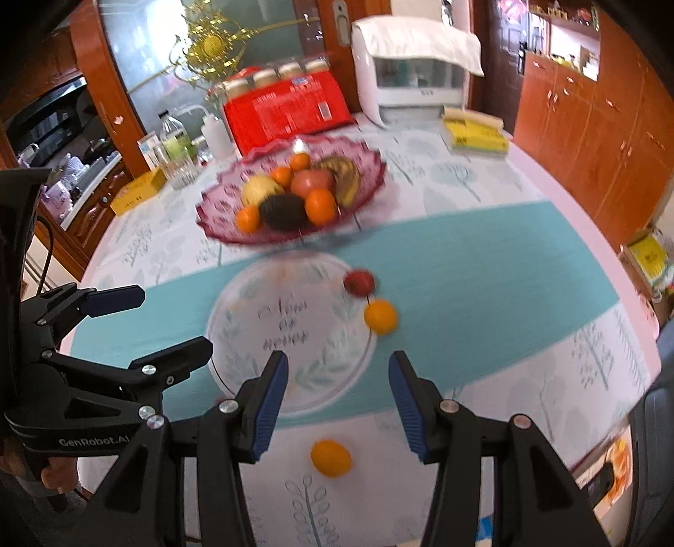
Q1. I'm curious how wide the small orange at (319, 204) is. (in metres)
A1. 0.038 metres.

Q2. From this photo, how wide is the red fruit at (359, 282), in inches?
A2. 1.3 inches.

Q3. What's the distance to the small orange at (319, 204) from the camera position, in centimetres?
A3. 30.0 centimetres.

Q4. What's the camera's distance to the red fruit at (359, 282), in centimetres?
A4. 26.3 centimetres.

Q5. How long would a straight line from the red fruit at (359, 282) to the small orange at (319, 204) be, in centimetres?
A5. 11.1 centimetres.

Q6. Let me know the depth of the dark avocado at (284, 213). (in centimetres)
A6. 29.7 centimetres.

